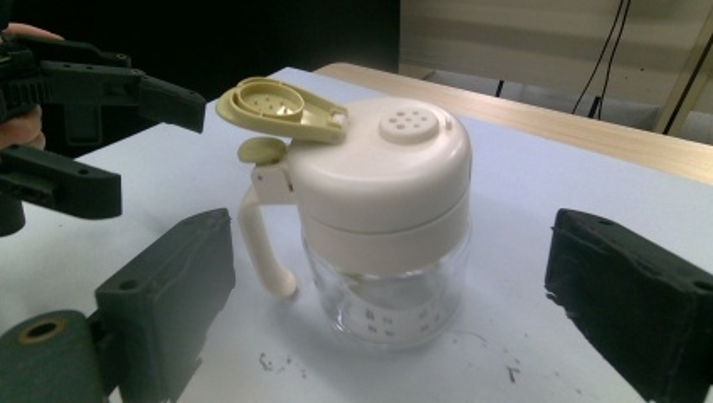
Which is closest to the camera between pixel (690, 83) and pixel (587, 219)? pixel (587, 219)
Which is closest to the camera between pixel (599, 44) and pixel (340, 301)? pixel (340, 301)
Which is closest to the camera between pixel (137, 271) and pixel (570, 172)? pixel (137, 271)
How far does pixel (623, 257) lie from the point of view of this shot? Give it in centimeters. approximately 6.9 cm
